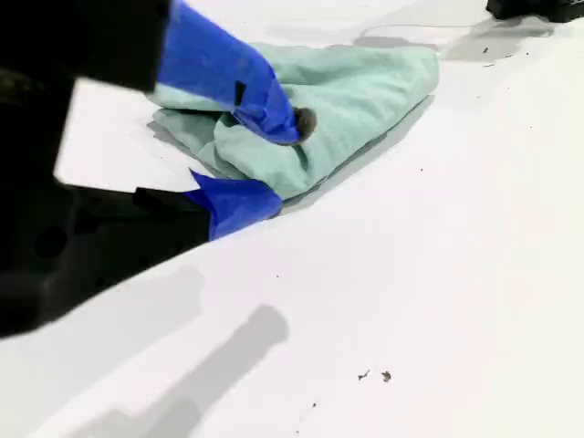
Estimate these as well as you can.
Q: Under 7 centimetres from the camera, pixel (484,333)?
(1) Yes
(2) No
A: (2) No
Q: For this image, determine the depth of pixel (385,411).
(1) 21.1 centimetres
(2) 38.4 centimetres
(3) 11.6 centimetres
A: (3) 11.6 centimetres
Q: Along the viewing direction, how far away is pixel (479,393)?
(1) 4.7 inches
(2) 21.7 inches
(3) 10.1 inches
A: (1) 4.7 inches
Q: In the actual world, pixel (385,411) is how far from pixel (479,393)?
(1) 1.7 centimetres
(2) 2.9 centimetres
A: (2) 2.9 centimetres
